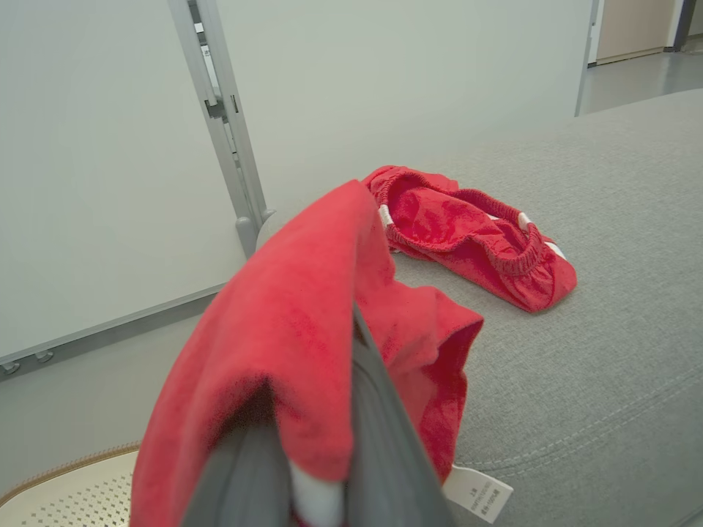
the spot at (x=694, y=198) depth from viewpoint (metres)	0.400
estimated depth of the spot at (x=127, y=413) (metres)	0.670
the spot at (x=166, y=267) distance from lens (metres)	0.810
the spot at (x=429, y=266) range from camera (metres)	0.355
